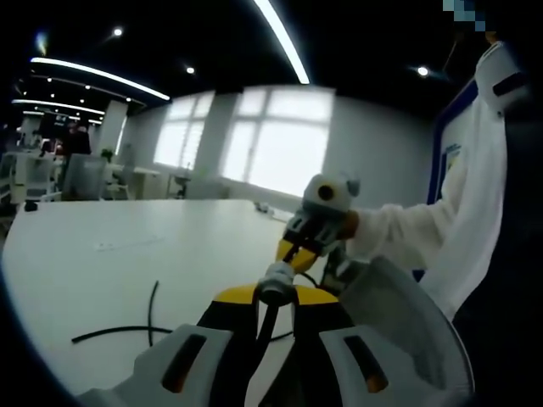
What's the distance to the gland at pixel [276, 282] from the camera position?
10.4 centimeters

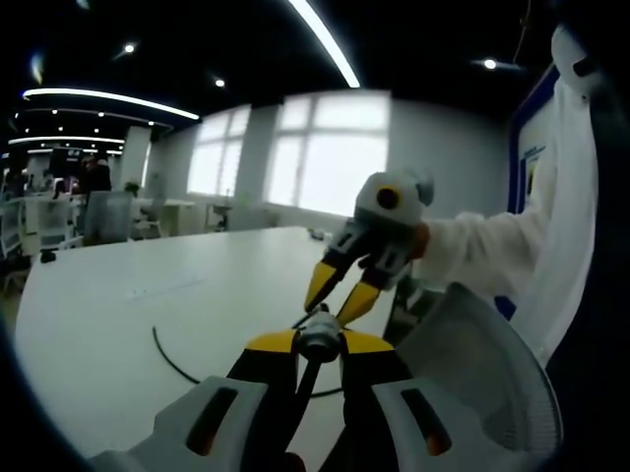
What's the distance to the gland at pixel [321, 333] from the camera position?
9.6 centimeters

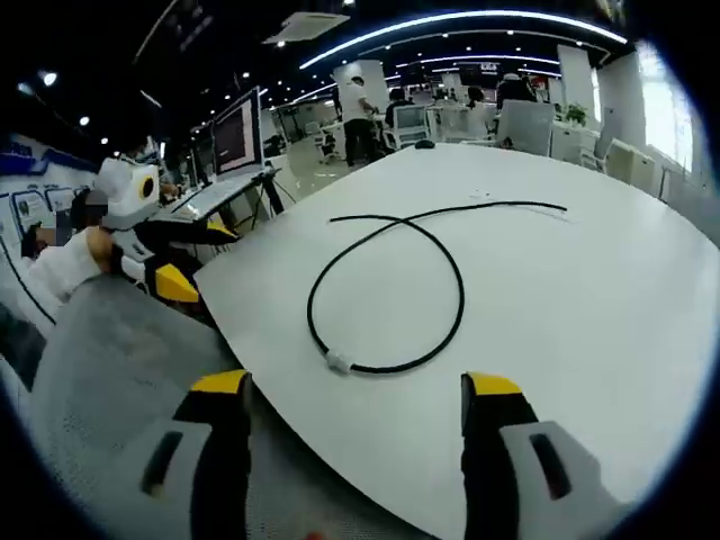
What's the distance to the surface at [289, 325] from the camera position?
30.7 centimeters

